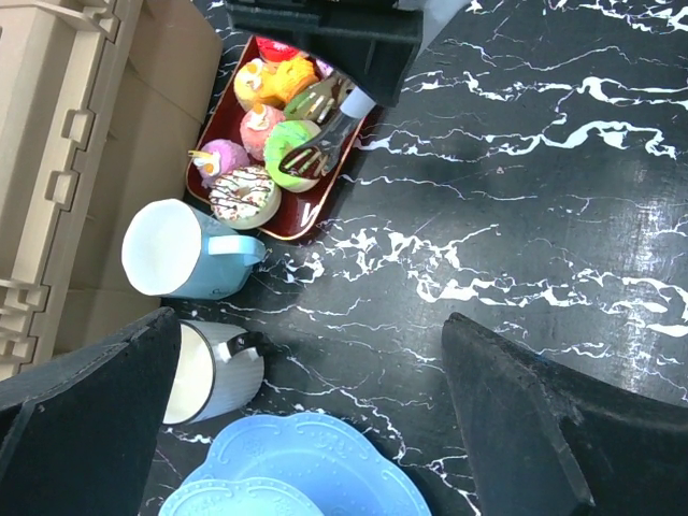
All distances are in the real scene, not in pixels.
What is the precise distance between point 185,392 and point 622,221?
14.95 inches

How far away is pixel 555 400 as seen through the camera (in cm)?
8.2

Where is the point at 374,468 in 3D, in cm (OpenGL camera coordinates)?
(2.6, -18.0, -39.7)

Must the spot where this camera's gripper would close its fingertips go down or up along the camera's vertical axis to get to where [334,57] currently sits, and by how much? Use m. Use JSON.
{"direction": "up", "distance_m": 0.135}

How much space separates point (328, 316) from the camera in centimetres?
44.6

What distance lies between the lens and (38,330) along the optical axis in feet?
1.092

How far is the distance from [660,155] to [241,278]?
37.3 cm

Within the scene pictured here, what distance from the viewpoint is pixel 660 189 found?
379mm

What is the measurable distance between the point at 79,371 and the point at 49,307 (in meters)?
0.304

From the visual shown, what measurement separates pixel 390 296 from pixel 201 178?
0.244 metres

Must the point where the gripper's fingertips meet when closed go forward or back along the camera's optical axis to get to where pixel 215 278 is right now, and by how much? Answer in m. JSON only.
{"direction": "forward", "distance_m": 0.259}

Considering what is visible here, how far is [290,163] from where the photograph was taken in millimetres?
412

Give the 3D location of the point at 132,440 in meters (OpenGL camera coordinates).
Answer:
(-0.051, -0.044, -0.108)

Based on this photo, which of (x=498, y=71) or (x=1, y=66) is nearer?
(x=1, y=66)

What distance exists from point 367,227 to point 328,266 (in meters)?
0.053

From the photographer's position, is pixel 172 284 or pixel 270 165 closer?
pixel 172 284

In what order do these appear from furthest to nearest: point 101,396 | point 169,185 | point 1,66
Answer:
point 169,185
point 1,66
point 101,396

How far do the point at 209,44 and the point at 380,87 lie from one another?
296mm

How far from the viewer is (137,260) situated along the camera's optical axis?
390mm

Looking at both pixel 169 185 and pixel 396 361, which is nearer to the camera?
pixel 396 361

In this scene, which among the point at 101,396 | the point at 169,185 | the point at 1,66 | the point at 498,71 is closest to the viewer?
the point at 101,396

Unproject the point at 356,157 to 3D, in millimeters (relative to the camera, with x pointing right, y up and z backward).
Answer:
(12, 100, -464)

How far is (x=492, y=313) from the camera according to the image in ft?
1.319

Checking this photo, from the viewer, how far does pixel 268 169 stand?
435mm

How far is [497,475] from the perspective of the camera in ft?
0.346

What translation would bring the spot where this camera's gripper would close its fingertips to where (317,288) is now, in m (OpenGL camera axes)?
(-0.015, -0.011, -0.306)

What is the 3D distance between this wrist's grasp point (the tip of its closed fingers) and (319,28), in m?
0.164
